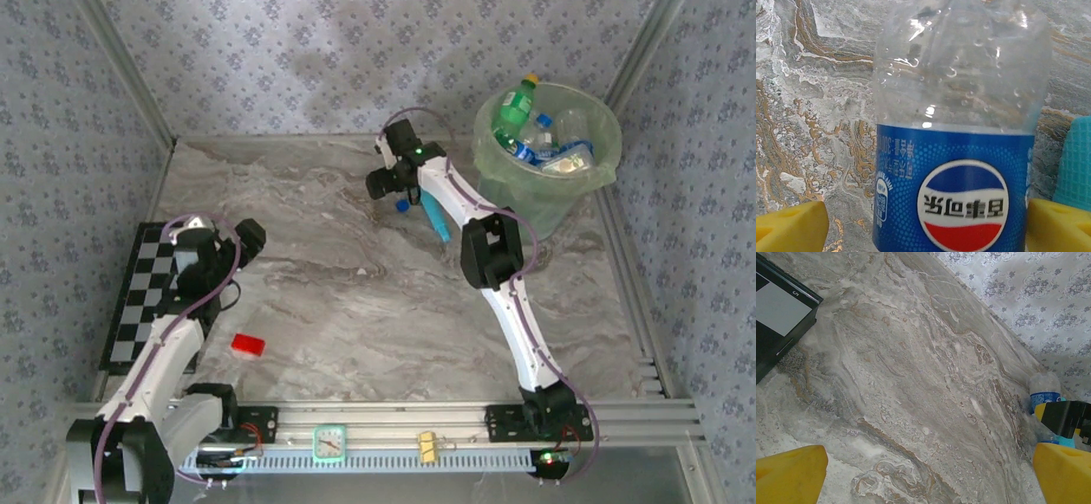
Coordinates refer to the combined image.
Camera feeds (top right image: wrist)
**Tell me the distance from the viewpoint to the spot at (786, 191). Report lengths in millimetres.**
127 millimetres

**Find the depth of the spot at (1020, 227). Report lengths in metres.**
0.071 metres

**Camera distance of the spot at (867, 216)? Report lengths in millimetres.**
123 millimetres

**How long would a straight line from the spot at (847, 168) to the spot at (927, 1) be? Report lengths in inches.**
4.0 inches

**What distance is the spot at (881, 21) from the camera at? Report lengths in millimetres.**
132 millimetres

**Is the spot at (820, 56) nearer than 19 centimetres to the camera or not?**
yep

